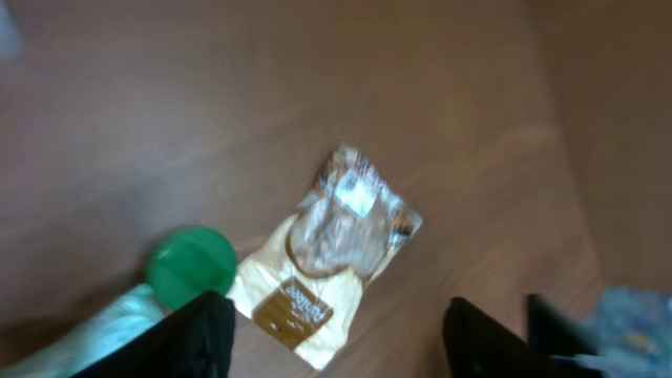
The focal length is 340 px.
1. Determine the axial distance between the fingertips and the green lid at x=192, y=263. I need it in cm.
13.8 centimetres
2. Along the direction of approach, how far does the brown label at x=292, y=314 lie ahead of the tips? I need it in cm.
19.8 centimetres
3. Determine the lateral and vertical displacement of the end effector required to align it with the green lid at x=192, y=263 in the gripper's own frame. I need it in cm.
left by 11.0 centimetres, then down by 9.2 centimetres
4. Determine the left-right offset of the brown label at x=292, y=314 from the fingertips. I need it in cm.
left by 4.8 centimetres
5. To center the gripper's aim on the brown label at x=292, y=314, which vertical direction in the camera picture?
down
